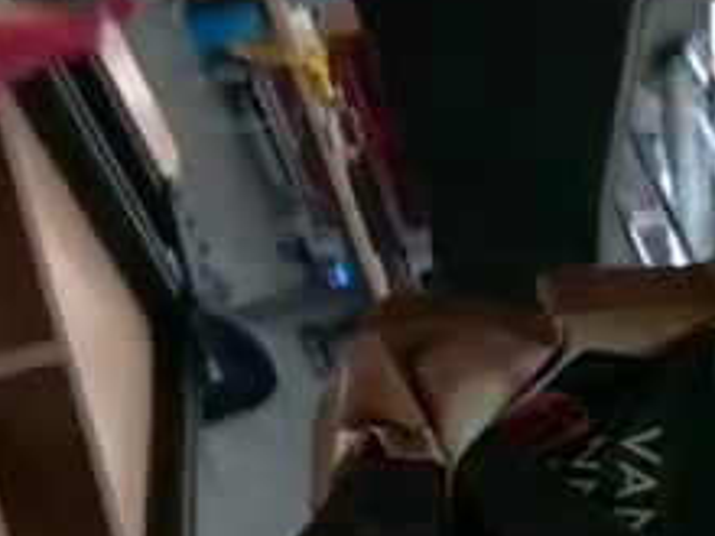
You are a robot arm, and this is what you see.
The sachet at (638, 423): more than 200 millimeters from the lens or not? No
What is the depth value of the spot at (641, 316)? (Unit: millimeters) 109 millimeters
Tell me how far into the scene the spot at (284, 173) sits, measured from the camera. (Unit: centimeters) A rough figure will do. 422 centimeters
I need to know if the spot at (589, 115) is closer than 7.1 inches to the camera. Yes
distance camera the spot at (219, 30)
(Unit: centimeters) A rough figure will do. 384 centimeters
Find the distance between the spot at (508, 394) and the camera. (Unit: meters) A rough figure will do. 0.11 meters
